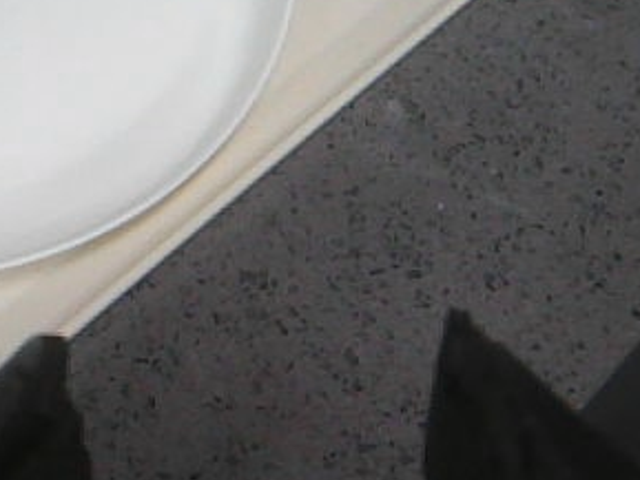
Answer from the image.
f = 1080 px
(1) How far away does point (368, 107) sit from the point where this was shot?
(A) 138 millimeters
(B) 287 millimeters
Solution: (B)
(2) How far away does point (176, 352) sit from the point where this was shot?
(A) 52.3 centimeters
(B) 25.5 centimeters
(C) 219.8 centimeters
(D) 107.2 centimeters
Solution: (B)
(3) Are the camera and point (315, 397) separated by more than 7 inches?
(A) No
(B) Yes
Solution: (B)
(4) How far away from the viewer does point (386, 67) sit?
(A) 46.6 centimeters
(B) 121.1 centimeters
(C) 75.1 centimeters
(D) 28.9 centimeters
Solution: (D)
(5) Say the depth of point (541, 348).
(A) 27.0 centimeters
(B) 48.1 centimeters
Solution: (A)
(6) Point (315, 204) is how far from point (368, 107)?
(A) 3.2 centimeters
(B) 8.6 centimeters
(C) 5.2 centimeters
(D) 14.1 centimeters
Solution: (A)
